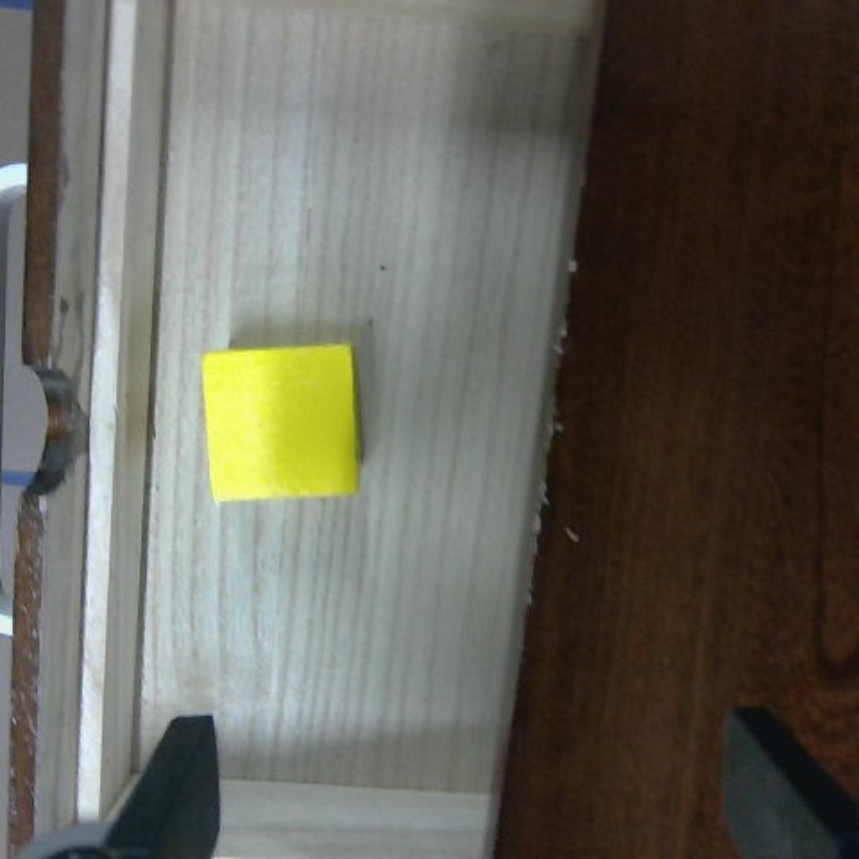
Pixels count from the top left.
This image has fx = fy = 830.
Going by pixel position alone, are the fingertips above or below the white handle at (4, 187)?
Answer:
below
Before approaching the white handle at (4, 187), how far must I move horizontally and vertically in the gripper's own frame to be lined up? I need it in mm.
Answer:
145 to the left, 125 up
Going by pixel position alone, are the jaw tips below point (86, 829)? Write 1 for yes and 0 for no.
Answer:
0
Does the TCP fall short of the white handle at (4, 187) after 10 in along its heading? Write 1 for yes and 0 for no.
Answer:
0
